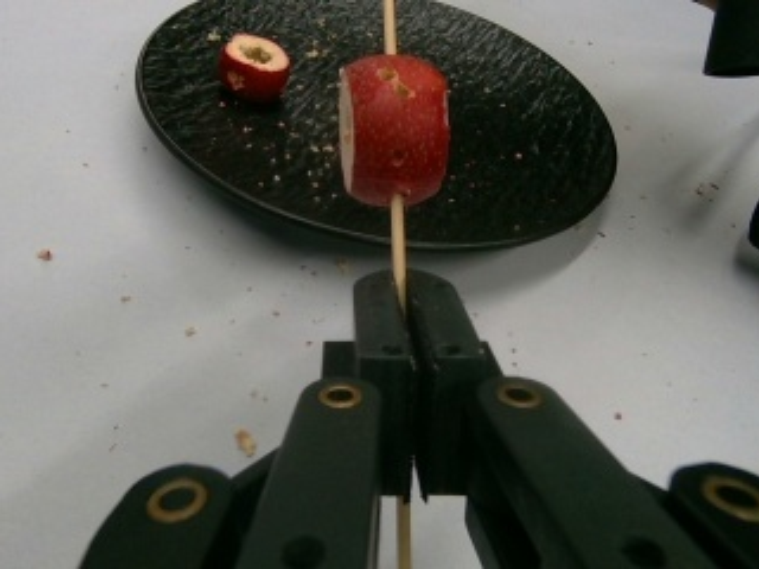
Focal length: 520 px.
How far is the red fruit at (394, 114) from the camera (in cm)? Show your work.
Actual size ≈ 2.5 cm
Edges: (394, 55), (394, 193)
Apparent size = 193 - 55 = 138 px
Depth = focal length × actual size / apparent size = 520 × 2.5 / 138 = 9.4 cm
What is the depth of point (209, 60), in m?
0.231
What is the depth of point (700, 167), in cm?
26.8
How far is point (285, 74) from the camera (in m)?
0.218
